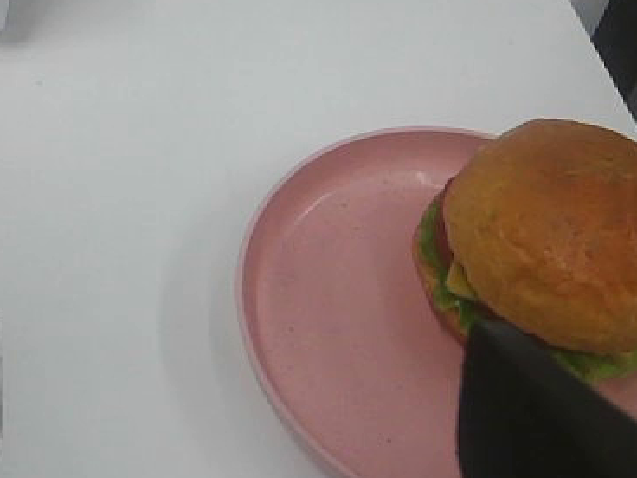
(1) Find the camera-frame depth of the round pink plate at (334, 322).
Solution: 41.4 cm
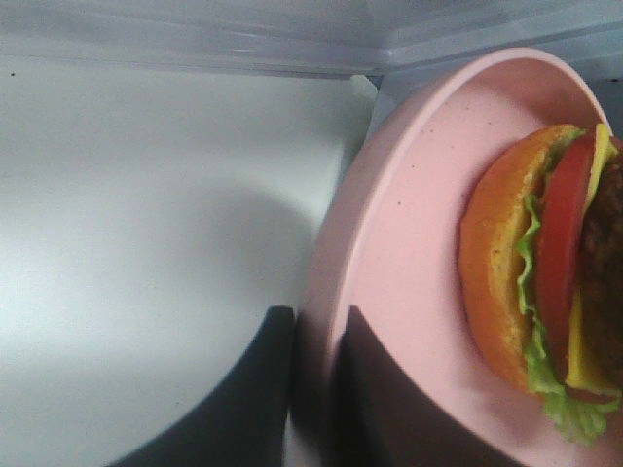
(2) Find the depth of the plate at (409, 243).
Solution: 15.2 cm
